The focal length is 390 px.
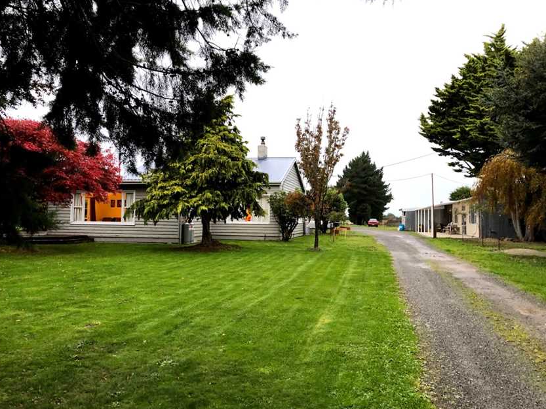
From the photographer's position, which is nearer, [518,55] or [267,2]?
[267,2]

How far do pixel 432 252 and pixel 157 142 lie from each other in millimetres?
14457

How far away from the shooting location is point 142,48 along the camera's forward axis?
146 inches

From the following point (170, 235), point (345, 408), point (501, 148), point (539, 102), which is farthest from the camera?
point (501, 148)

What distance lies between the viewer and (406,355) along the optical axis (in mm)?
4165

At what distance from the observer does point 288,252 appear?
46.6 ft

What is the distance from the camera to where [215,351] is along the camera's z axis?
4.25 m

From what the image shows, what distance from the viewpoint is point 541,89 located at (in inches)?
447

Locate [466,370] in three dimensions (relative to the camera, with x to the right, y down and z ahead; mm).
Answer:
(1915, 1643, 3842)

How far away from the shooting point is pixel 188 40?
3825mm

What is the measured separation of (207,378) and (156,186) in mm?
11579

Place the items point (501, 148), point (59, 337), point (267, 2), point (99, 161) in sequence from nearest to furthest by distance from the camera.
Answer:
1. point (267, 2)
2. point (59, 337)
3. point (99, 161)
4. point (501, 148)

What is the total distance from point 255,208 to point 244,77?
11273 mm

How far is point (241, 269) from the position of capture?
33.0 feet

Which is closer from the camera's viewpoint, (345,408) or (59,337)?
(345,408)

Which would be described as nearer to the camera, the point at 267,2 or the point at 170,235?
the point at 267,2

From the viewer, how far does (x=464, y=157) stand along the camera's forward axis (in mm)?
26635

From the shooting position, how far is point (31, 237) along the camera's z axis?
2514 millimetres

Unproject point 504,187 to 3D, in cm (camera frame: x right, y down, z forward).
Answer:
(1155, -85, 1942)

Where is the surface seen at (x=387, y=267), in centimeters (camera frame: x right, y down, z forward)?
(321, 178, 1087)

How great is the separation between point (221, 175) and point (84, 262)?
17.3 feet

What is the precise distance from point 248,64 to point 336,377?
10.2ft

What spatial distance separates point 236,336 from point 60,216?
17.7 metres
